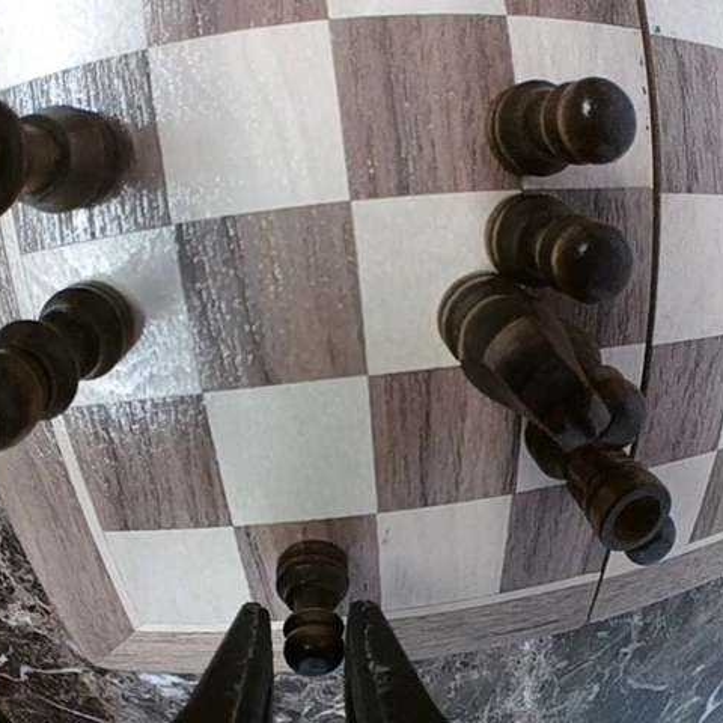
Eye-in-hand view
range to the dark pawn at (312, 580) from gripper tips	0.009 m
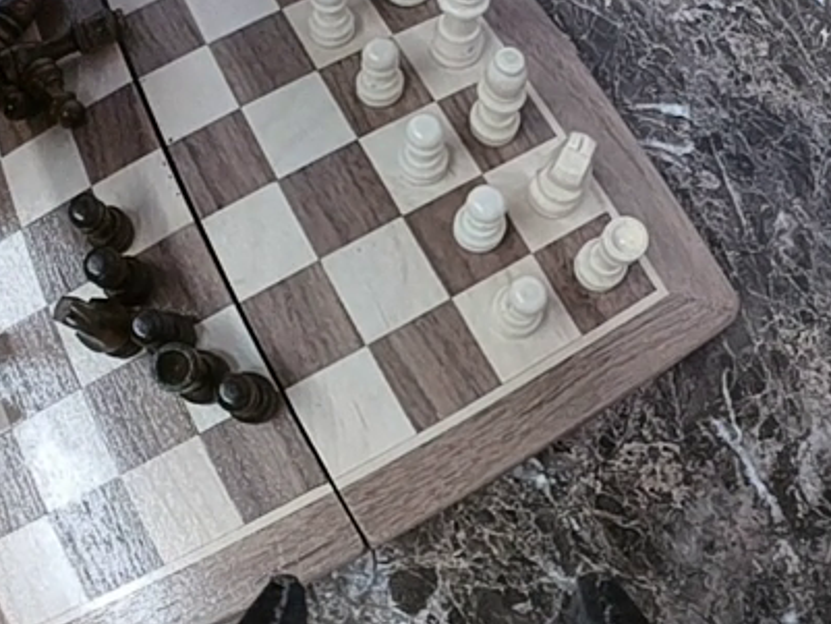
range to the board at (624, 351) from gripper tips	0.138 m
